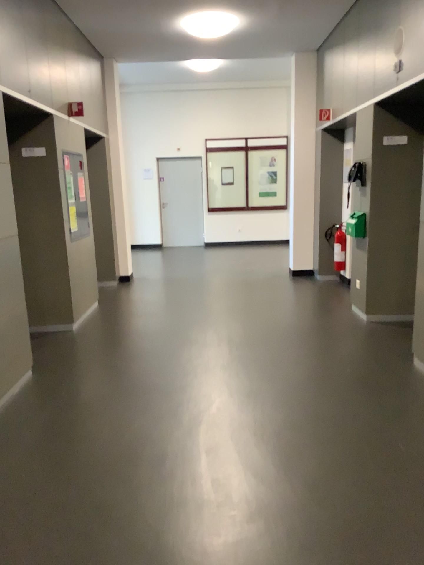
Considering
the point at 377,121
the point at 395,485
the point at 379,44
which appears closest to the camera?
the point at 395,485

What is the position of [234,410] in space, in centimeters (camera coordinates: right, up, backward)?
(13, -82, -293)

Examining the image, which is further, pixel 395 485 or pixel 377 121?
pixel 377 121

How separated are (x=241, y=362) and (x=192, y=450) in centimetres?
128

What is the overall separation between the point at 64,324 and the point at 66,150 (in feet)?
5.88

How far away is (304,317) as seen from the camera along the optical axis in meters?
4.90

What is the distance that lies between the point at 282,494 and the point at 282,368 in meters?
1.48

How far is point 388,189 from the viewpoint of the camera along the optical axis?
14.6ft

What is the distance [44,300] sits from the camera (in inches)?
181

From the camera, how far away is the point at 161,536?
1908 millimetres

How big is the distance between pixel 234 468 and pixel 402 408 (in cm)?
124

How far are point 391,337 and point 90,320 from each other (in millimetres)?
3039

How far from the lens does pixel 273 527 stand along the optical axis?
194 centimetres

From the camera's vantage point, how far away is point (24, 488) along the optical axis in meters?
2.24

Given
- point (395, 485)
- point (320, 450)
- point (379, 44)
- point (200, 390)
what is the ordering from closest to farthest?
point (395, 485)
point (320, 450)
point (200, 390)
point (379, 44)

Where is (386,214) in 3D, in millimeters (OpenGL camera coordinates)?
(1681, 647, -4496)

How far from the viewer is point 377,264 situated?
15.0 feet

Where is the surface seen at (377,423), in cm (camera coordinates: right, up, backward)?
(97, -84, -274)

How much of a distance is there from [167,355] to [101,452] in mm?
1446

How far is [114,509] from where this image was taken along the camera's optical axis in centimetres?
207

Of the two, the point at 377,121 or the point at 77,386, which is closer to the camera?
the point at 77,386

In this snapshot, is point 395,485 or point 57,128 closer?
point 395,485

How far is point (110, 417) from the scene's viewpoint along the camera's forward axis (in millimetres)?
2900
